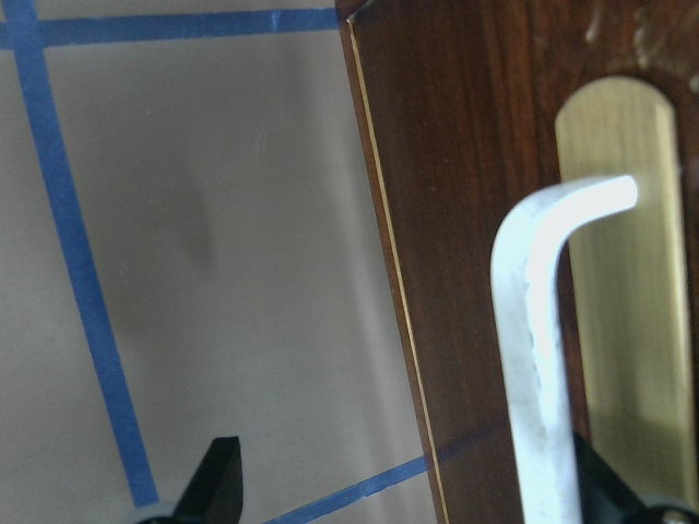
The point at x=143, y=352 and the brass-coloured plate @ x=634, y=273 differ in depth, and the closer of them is the brass-coloured plate @ x=634, y=273.
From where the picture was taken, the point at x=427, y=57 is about 18.4 cm away.
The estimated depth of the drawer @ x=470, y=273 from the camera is 19.7 cm.
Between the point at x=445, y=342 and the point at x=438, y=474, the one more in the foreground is the point at x=445, y=342.
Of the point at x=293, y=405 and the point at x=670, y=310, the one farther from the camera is the point at x=293, y=405.
